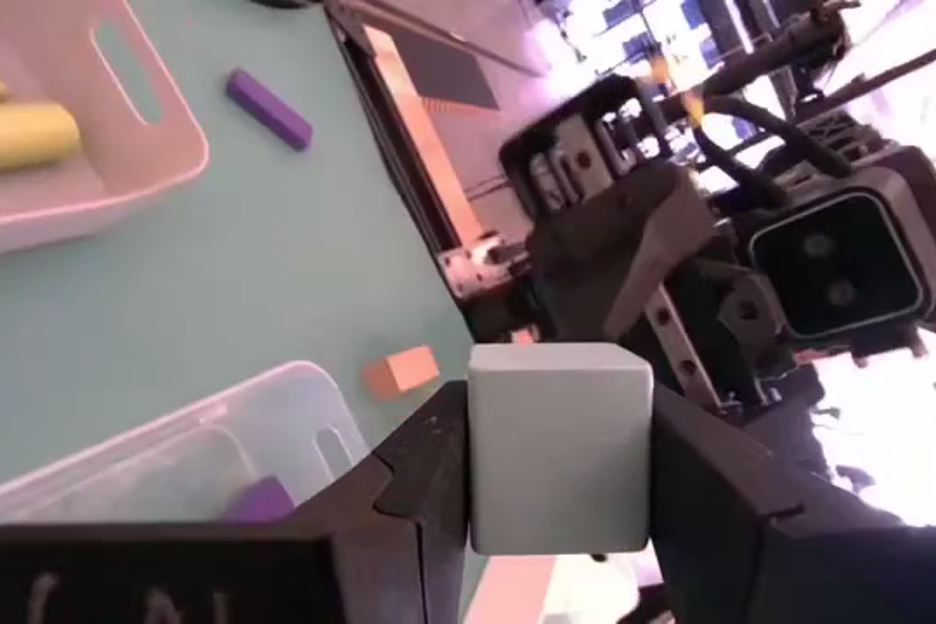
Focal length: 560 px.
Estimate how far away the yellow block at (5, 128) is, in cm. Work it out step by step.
True size ≈ 3.0 cm
Opposite edges: (4, 105), (9, 169)
Apparent size = √((9 - 4)² + (169 - 105)²) = 64 px
Distance = focal length × true size / apparent size = 560 × 3.0 / 64 = 26.2 cm
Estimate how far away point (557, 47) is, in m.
4.799
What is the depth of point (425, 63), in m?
2.933
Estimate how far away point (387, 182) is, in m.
0.576
